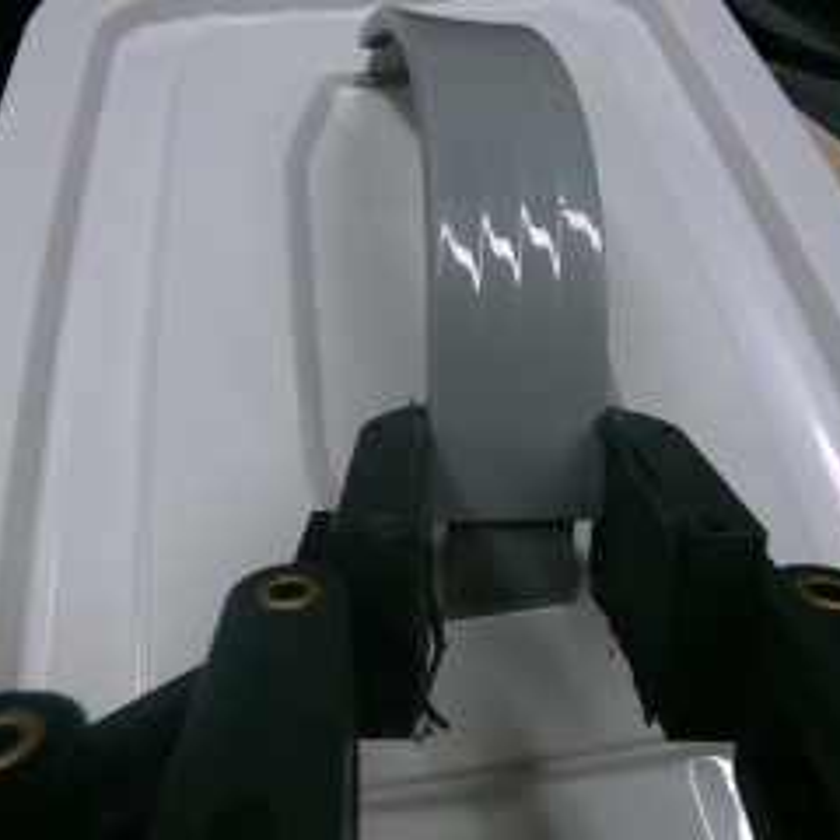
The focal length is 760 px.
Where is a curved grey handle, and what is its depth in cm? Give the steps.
Pixel: (516, 236)
Edges: (429, 271), (602, 244)
Size in the image = √((602 − 429)² + (271 − 244)²) = 175 px
True size ≈ 2.4 cm
Distance from the camera = focal length × true size ÷ size in the image = 760 × 2.4 ÷ 175 = 10.4 cm
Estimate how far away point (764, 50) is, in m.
1.402
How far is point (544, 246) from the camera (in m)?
0.100
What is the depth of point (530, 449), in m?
0.097
